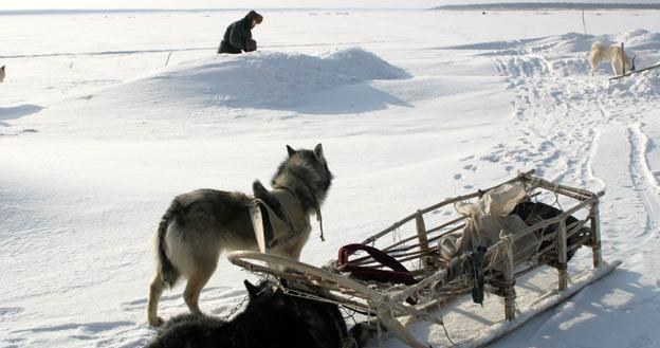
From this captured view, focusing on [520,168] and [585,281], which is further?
[520,168]

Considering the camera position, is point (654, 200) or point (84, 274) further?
point (654, 200)

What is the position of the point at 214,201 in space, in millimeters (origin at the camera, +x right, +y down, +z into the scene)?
(-696, 165, 3789)

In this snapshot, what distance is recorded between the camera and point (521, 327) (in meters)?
3.58

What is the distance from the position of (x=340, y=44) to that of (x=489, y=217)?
2995 centimetres

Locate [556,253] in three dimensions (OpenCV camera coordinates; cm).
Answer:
(139, 49, 387)

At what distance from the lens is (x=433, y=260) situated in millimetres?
4160

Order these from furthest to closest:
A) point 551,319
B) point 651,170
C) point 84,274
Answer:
point 651,170 > point 84,274 > point 551,319

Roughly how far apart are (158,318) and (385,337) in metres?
1.37

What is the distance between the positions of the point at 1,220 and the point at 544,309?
14.8 feet

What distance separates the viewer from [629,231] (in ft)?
16.2

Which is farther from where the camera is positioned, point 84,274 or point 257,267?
point 84,274

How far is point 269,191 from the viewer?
403 centimetres

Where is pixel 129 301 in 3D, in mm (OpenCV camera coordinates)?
(-1324, 845, 4168)

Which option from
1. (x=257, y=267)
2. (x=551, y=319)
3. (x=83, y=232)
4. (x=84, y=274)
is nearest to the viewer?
(x=257, y=267)

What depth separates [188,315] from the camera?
2918mm

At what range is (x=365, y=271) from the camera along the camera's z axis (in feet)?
11.4

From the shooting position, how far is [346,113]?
12648mm

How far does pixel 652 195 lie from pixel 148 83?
36.9 ft

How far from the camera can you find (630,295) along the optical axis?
3867 millimetres

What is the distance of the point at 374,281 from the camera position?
11.4 feet

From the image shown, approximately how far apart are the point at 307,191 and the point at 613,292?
2.05 m

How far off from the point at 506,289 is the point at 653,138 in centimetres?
568
